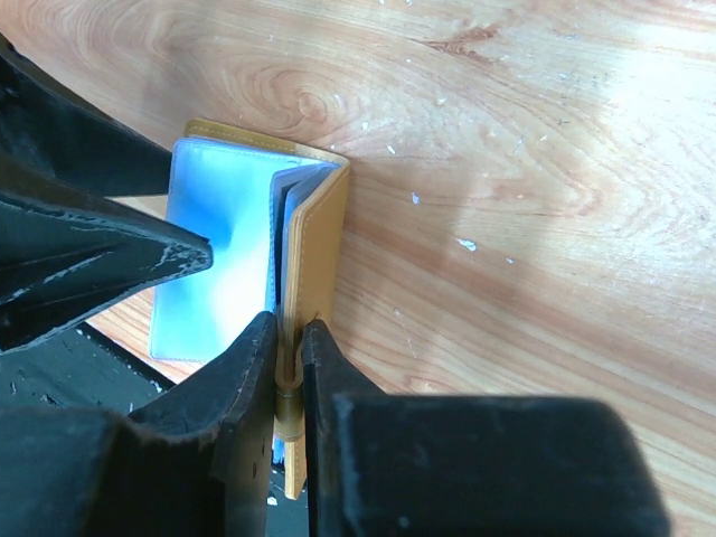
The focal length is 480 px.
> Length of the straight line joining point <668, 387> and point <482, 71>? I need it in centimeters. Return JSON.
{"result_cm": 12.3}
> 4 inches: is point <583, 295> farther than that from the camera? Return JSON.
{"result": true}
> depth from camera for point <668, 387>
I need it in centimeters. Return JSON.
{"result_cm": 16.9}
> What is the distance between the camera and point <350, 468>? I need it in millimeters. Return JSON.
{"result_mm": 32}
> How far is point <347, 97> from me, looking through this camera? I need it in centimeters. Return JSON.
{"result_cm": 19.0}
